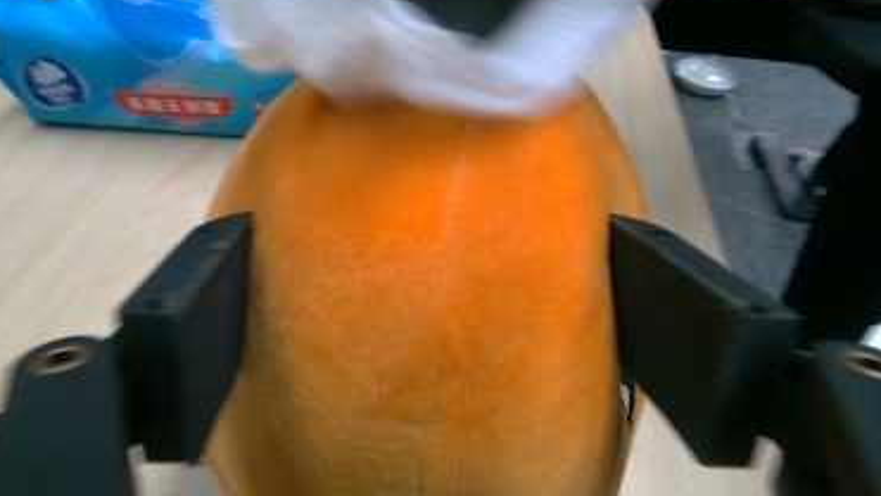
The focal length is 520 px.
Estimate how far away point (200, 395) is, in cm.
7.0
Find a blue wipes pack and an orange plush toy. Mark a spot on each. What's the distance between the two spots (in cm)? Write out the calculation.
Blue wipes pack: pixel (108, 58), depth ≈ 24.0 cm
Orange plush toy: pixel (431, 376), depth ≈ 7.4 cm
Difference in the image plane ≈ 16.5 cm
Depth difference = 24.0 − 7.4 = 16.6 cm
Distance = √(difference in the image plane² + depth difference²) = √(16.5² + 16.6²) = 23.4 cm
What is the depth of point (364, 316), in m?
0.077
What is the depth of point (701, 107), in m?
1.402
